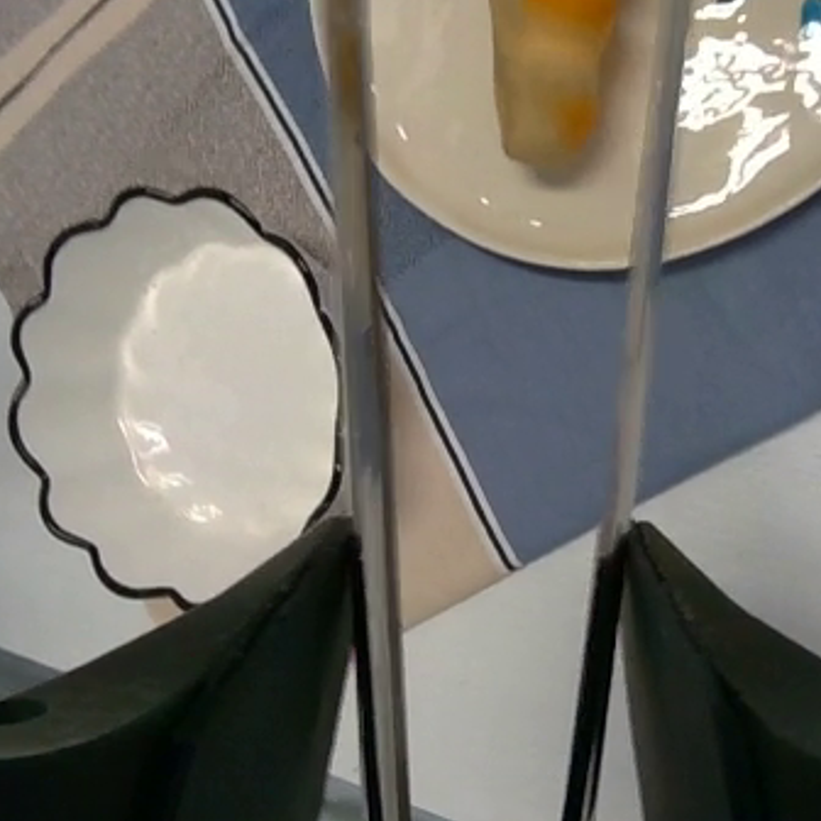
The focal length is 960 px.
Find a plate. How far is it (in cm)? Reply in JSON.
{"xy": [172, 421], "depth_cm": 36.0}
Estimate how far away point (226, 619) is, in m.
0.101
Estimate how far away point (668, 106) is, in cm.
28.4
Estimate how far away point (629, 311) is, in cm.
29.7
